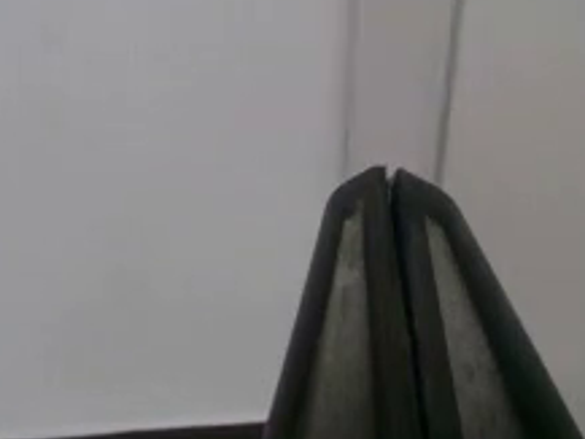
Distance of the spot at pixel [548, 49] from the lens? Tell me briefly. Looks like 44.8 cm.
What's the distance between the spot at pixel [548, 49] and the spot at pixel [279, 200]? Answer in a sentence. They're about 46.4 cm apart.
For this image, determine the depth of the spot at pixel [57, 281]. Answer in a sentence. I'd say 92.8 cm.
From the camera, how far is the spot at pixel [481, 181]? Answer in a sentence. I'd say 49.8 cm.
Tell me whether the spot at pixel [508, 52] is closer to the camera than the spot at pixel [279, 200]. yes
How far into the scene is the spot at pixel [243, 138], counting from the camera? Answer in a sentence. It's about 83.4 cm away.
The spot at pixel [144, 437] and the spot at pixel [481, 181]: distance? Answer in a sentence. It comes to 72.0 cm.
Checking: how far is the spot at pixel [144, 437] from my camera right now? Tell me briefly. Roughly 108.9 cm.
